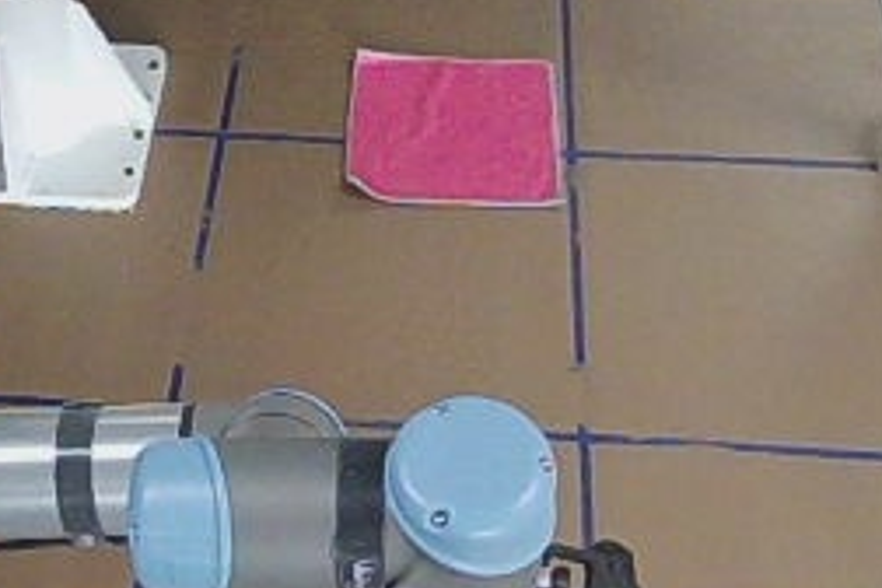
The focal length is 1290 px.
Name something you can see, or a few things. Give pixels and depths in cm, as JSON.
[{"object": "white pedestal column", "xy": [22, 99], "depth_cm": 136.2}]
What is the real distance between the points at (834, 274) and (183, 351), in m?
0.684
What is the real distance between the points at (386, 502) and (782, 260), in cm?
93.9
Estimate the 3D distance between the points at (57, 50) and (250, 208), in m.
0.256
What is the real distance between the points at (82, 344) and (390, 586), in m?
0.784
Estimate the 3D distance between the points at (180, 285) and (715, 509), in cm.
58.2
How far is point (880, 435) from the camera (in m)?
1.235
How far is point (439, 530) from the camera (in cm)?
55.4
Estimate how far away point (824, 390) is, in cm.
126.9
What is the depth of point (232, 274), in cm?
135.3
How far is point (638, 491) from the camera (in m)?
1.201
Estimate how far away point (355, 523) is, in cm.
57.4
